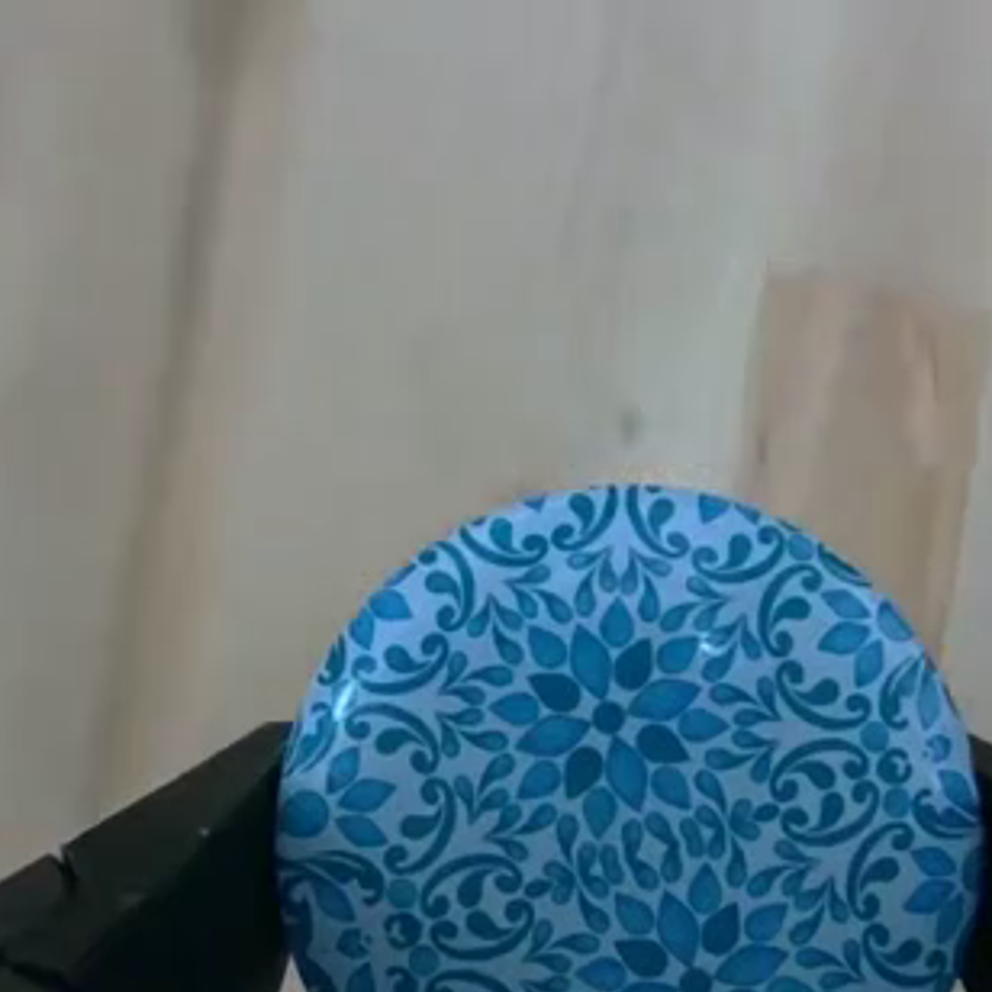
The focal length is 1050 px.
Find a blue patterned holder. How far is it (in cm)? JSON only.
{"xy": [629, 832], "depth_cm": 9.0}
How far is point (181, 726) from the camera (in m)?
0.186
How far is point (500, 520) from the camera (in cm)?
9.4
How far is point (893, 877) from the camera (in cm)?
9.0
